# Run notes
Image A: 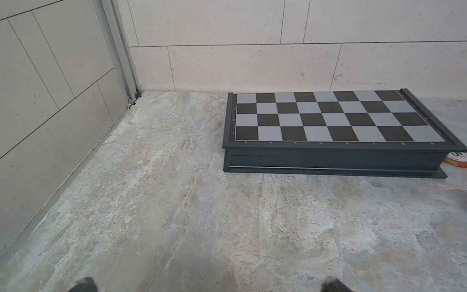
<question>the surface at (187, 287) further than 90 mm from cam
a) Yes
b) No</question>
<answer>a</answer>
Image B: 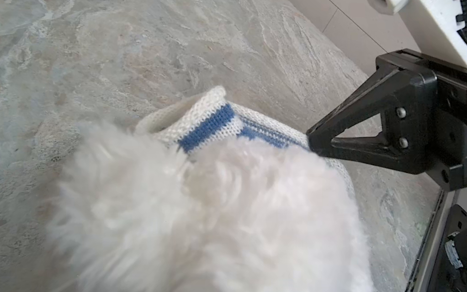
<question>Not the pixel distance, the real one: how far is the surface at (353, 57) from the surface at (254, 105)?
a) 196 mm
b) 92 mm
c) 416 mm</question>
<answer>c</answer>
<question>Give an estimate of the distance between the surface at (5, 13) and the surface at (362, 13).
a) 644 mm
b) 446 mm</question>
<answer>a</answer>
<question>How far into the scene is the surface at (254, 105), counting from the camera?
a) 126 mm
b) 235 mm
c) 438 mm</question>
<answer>c</answer>
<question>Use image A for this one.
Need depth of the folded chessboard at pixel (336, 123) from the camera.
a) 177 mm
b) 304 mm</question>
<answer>b</answer>
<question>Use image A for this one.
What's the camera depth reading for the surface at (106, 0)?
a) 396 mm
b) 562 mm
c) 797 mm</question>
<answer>a</answer>
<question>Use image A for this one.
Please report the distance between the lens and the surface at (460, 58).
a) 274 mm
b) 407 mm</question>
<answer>b</answer>
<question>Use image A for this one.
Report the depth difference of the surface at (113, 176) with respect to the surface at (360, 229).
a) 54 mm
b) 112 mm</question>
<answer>a</answer>
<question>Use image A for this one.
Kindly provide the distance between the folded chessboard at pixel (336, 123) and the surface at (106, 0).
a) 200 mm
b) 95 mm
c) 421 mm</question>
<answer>c</answer>
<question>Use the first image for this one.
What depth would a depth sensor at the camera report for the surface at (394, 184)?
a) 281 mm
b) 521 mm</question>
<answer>a</answer>
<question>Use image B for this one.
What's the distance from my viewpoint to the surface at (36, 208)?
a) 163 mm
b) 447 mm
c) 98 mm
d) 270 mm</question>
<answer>d</answer>
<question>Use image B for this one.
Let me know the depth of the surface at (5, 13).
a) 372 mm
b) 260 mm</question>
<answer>a</answer>
